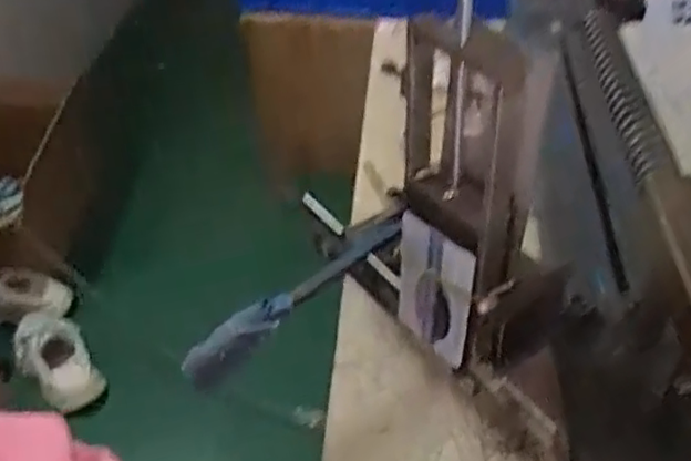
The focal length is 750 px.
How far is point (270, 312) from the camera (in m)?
0.470
